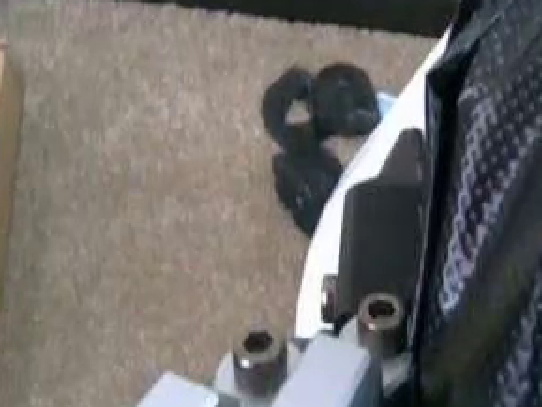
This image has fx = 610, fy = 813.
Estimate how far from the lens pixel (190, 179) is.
52.5 cm
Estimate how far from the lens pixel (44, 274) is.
48.1 cm
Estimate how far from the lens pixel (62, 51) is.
54.1 cm
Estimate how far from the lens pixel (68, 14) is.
55.2 cm
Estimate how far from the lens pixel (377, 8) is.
57.7 cm
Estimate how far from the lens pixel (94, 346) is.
47.1 cm
